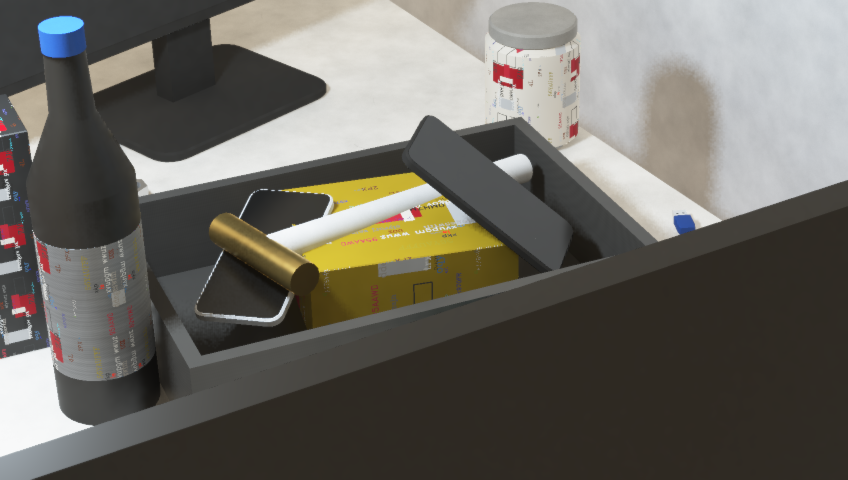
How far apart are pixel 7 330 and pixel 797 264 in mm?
736

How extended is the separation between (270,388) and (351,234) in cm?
68.4

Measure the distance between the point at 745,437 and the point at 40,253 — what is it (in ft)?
1.891

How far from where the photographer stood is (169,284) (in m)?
1.472

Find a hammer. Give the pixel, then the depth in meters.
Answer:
[313, 234], 1.376 meters

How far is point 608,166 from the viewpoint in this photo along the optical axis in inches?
64.71

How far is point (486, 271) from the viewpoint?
138.5 centimetres

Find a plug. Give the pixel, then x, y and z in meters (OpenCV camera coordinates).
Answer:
(683, 221), at (0.224, -0.016, 1.534)

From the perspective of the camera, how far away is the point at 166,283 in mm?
1473

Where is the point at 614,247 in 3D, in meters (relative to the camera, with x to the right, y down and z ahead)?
(0.152, 0.006, 1.420)

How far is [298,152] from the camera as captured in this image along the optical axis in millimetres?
1682

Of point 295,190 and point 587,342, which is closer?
point 587,342

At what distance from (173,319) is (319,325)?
0.130m

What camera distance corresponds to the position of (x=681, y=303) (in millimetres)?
807

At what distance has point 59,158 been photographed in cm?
121.0

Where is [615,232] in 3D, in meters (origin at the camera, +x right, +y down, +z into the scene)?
(0.152, -0.006, 1.412)

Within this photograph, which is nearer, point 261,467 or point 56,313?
point 261,467

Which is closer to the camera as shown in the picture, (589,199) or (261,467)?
(261,467)

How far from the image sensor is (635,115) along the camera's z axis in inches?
78.31
